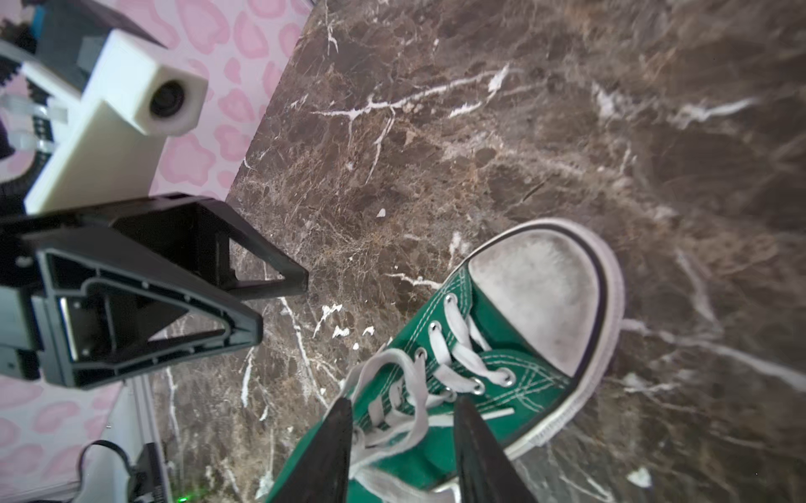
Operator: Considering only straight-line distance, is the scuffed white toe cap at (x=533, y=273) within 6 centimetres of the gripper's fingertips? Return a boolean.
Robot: false
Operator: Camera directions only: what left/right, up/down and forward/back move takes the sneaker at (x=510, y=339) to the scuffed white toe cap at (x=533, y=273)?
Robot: 1.1 centimetres right, 3.1 centimetres up, 0.1 centimetres back
